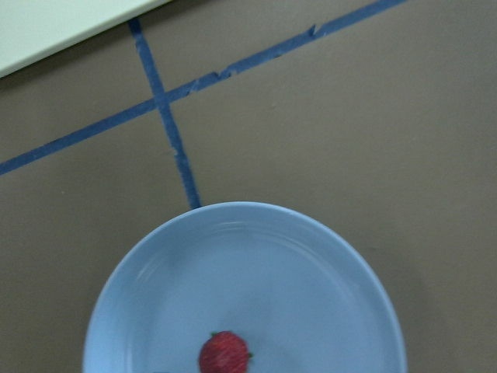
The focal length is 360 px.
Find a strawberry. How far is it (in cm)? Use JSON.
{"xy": [225, 353], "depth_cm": 23.8}
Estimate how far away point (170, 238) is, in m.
0.24
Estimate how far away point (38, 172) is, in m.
0.29
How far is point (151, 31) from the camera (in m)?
0.30
